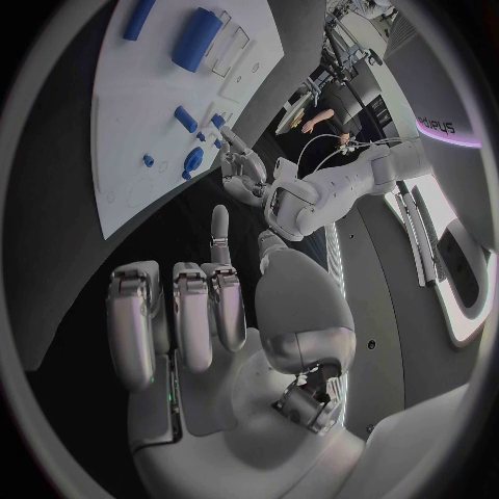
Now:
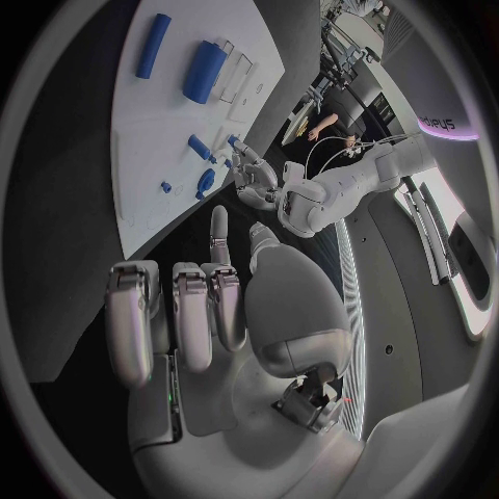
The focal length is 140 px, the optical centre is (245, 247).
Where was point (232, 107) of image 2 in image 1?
[225, 82]
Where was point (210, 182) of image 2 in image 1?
[198, 162]
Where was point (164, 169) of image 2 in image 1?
[148, 142]
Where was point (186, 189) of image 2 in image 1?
[171, 167]
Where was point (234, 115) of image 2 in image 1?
[227, 92]
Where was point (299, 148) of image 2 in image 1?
[293, 139]
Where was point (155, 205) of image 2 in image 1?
[136, 180]
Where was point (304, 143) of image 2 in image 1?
[298, 135]
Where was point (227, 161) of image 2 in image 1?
[216, 141]
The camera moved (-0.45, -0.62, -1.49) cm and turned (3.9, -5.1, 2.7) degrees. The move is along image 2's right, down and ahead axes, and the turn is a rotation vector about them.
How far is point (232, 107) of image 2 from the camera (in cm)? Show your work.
In image 1: (225, 82)
Lens distortion: too large to triangulate
Depth ≈ 22.2 cm
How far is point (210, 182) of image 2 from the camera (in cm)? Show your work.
In image 1: (198, 162)
Lens distortion: too large to triangulate
Depth ≈ 34.3 cm
